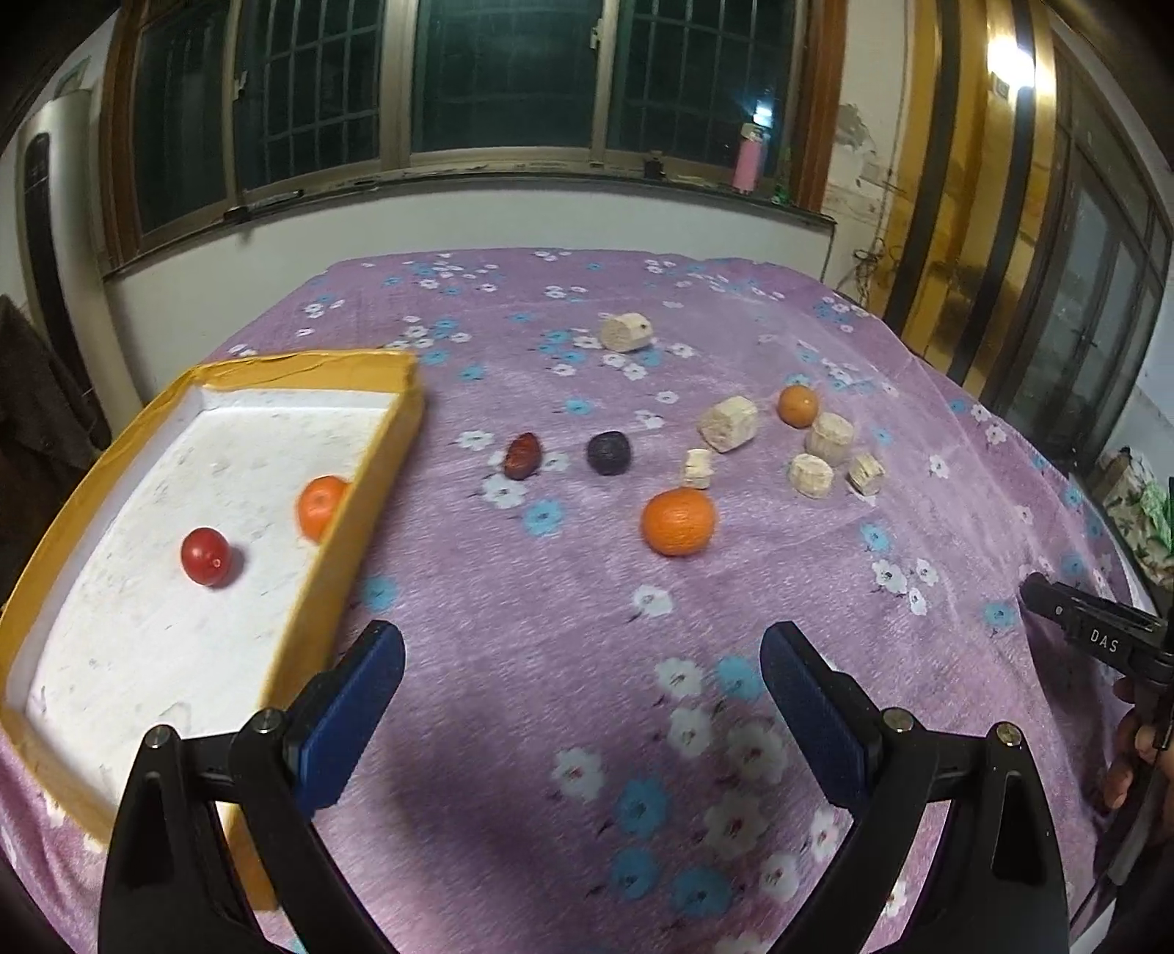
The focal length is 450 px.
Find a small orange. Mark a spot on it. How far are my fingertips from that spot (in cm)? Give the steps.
Where the fingertips would meet: pixel (581, 614), depth ~ 13.1 cm
Small orange: pixel (679, 521), depth ~ 19.5 cm
Ahead = object depth - fingertip depth = 19.5 - 13.1 = 6.4 cm
Right of the fingertips ~ 4.3 cm
Down from the fingertips ~ -2.4 cm
Total distance = sqrt(ahead**2 + right**2 + down**2) = sqrt(6.4**2 + 4.3**2 + (-2.4)**2) = 8.1 cm
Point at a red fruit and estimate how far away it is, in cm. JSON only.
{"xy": [205, 555], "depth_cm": 15.7}
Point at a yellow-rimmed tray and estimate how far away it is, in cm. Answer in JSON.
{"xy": [271, 627], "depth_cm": 15.9}
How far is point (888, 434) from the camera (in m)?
0.31
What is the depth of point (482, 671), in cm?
16.1
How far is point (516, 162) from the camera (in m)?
1.05
